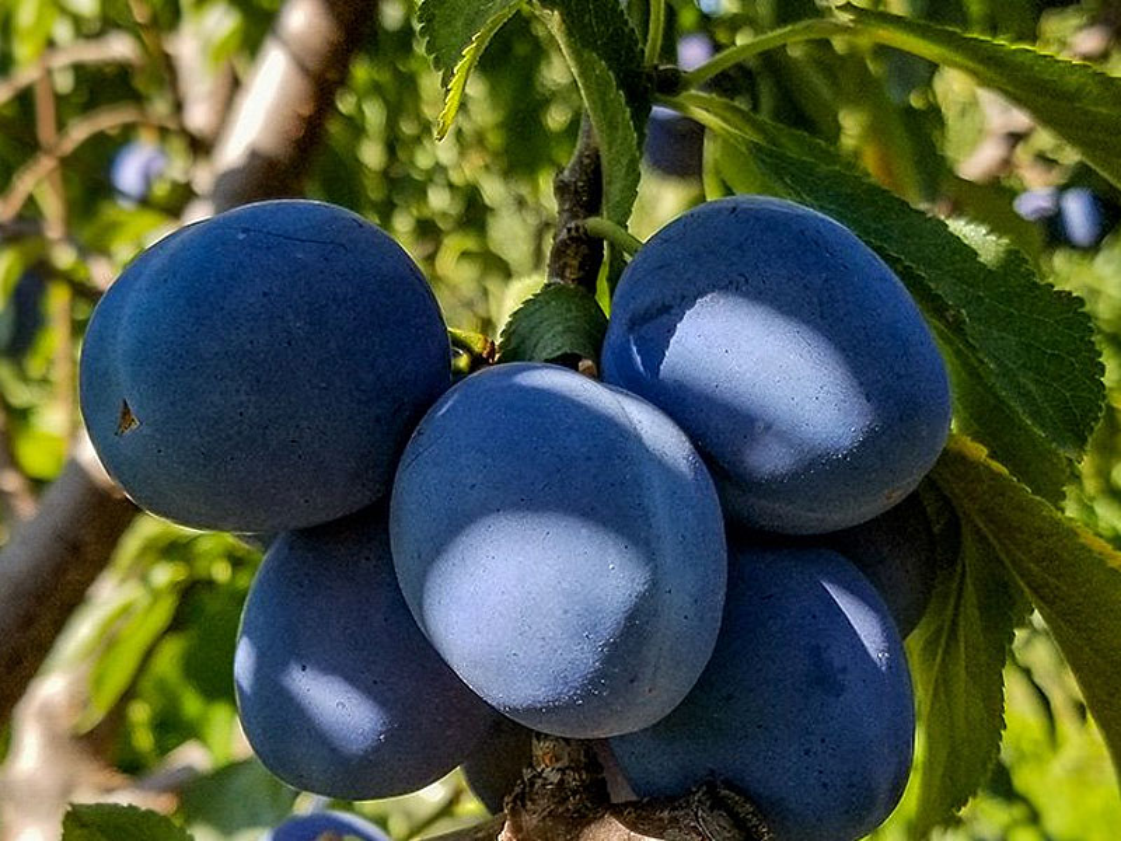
Operator: Find the depth of the green leaf at pixel (x=957, y=296). Give it in inches. A rough figure will do. Tell me briefly.
Robot: The green leaf at pixel (x=957, y=296) sits about 11 inches away.
Operator: Planning a pinch grasp: is the plum at pixel (x=561, y=548) narrower than the 0.8 inches finger gap? Return a boolean.
Robot: false
